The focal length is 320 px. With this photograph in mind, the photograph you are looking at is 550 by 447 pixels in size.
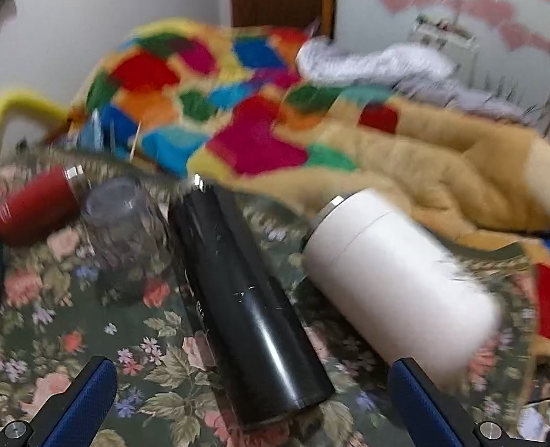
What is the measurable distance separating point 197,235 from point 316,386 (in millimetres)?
129

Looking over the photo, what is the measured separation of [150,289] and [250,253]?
10.8 centimetres

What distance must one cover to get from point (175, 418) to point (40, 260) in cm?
23.7

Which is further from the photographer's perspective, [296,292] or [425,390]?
[296,292]

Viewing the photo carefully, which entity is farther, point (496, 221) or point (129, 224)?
point (496, 221)

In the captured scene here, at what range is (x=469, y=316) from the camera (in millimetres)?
159

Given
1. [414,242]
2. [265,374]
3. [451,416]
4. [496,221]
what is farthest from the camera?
[496,221]

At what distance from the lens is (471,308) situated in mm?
161

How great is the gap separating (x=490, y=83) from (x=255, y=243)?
78.47 inches

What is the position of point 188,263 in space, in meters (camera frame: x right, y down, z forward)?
(-0.062, 0.028, 0.224)

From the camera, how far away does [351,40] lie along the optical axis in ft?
5.67

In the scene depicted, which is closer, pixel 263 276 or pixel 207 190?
pixel 263 276

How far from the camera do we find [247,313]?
0.18m

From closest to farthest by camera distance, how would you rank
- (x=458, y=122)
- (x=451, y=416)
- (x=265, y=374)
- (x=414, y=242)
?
(x=451, y=416) → (x=265, y=374) → (x=414, y=242) → (x=458, y=122)

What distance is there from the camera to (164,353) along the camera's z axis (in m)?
0.22

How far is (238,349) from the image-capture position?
17.2cm

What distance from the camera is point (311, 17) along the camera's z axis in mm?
2172

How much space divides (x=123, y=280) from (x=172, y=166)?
32.2 centimetres

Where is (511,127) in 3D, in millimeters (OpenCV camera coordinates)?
(422, -187, 450)

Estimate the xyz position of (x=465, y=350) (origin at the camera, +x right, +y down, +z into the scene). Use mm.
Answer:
(112, 68, 154)

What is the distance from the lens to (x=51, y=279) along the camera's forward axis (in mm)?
272

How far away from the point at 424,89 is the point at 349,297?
592 mm

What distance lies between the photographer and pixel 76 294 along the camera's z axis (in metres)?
0.26
